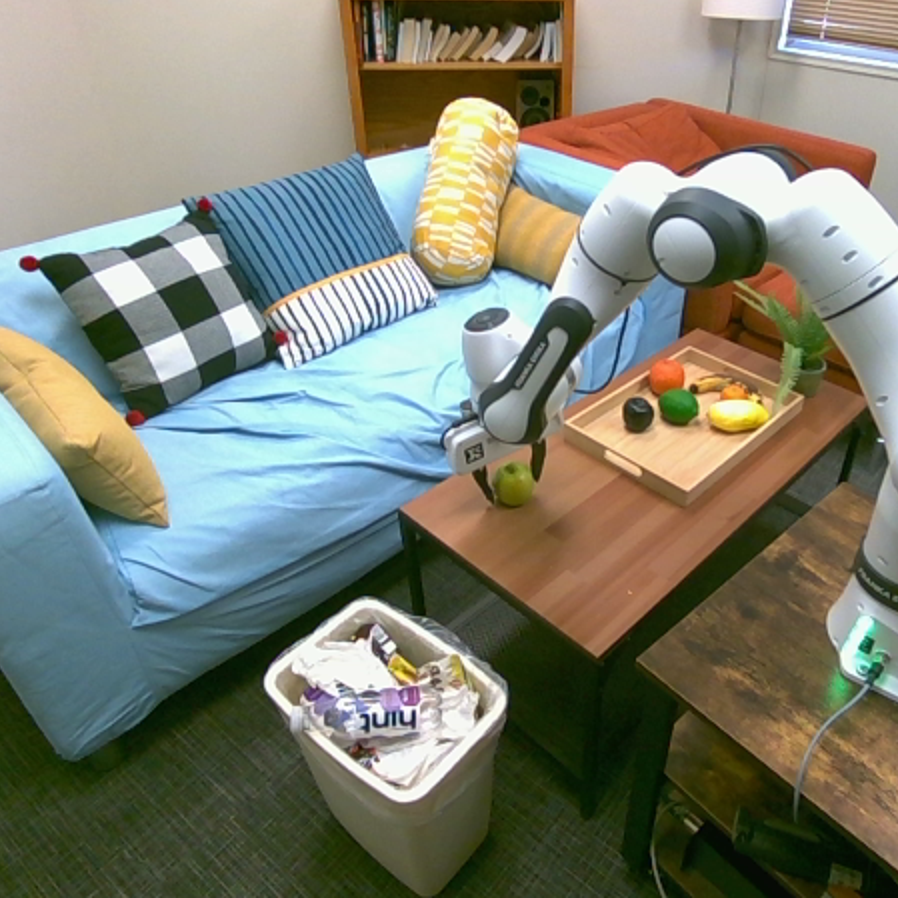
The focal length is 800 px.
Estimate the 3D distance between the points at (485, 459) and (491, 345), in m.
0.218
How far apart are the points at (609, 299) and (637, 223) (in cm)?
10.4
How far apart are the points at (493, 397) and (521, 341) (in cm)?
10.7
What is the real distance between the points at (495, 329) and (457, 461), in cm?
23.4
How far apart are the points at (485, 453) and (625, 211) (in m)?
0.502
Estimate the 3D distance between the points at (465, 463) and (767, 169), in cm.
64.0
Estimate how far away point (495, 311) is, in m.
1.150
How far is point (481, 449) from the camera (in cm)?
124.6
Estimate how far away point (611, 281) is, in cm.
94.3
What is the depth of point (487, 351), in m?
1.128
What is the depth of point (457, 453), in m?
1.224
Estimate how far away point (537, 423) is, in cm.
105.9
